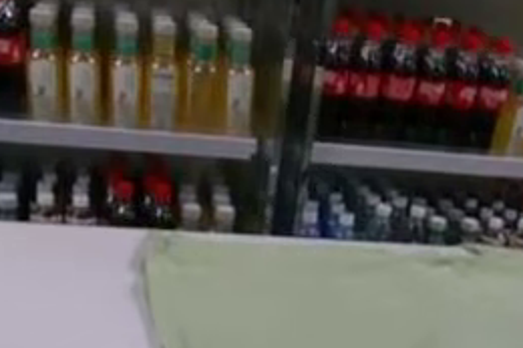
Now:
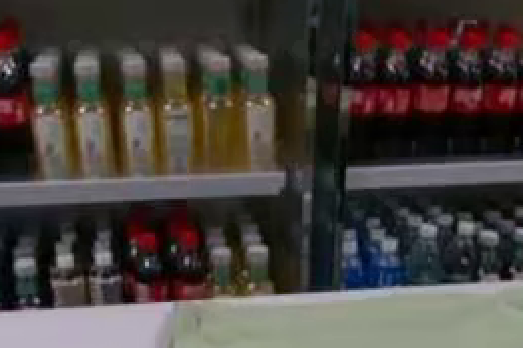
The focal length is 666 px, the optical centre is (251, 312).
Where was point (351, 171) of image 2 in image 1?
[317, 146]
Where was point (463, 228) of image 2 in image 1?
[416, 211]
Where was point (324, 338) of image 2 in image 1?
[264, 269]
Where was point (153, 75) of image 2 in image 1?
[145, 34]
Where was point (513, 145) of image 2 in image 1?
[469, 140]
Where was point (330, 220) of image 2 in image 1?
[294, 189]
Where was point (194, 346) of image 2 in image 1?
[163, 264]
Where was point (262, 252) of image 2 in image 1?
[229, 212]
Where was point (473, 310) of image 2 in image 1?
[389, 262]
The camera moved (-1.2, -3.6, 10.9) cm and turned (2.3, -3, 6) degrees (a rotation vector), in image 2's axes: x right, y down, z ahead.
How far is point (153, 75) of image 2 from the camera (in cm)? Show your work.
In image 1: (145, 34)
Lens distortion: small
Corrected for the turn = (145, 34) rotated by (-2.3, 3, -6) degrees = (155, 77)
Parallax in x = 155 − 153 = 2 px, too small to triangulate
Depth ≈ 115.7 cm
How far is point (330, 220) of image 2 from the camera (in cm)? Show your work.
In image 1: (294, 189)
Lens distortion: small
Corrected for the turn = (294, 189) rotated by (-2.3, 3, -6) degrees = (317, 210)
Parallax in x = 317 − 330 = -13 px
Pixels from centre = 317 − 251 = 66 px
Depth = (focal length × move right − pixels from centre × move ahead) ÷ parallax = (666 × (-1.2) − 66 × 10.9) ÷ (-13) = (-799.2 − 719.4) ÷ (-13) = -1518.6 ÷ (-13) = 116.8 cm
